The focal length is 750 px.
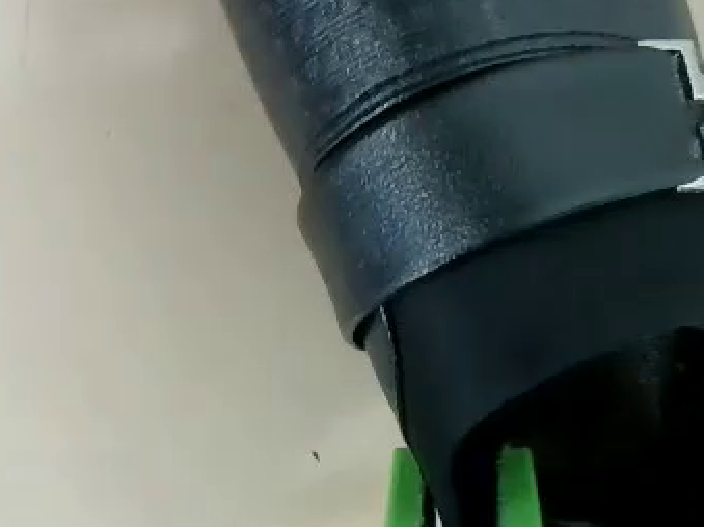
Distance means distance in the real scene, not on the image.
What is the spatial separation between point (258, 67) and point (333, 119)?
0.021 meters

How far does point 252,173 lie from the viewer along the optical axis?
0.595 ft

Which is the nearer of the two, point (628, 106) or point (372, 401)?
point (628, 106)

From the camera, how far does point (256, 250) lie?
0.627ft

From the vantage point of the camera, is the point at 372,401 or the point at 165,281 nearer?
the point at 165,281

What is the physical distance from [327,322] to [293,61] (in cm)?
10.6

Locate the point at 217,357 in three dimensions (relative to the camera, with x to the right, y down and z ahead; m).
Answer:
(-0.038, 0.026, 0.205)

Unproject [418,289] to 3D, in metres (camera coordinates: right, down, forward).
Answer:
(0.009, 0.003, 0.098)

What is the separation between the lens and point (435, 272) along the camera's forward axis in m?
0.096

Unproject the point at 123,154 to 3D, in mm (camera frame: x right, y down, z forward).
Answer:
(-56, -27, 177)

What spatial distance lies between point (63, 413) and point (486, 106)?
6.71 inches

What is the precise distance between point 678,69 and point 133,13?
0.391ft

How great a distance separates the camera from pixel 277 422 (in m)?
0.217

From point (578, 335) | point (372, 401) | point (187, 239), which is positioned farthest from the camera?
point (372, 401)

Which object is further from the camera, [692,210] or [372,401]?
[372,401]

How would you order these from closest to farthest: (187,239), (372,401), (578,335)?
(578,335) → (187,239) → (372,401)

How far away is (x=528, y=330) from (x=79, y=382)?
0.155 metres

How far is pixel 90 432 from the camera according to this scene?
0.215 m

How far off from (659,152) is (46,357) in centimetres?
17.3

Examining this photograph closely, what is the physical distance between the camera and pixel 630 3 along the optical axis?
9.8 cm

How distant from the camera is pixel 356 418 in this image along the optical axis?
0.219 meters

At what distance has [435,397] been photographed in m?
0.102

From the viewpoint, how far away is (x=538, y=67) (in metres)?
0.092
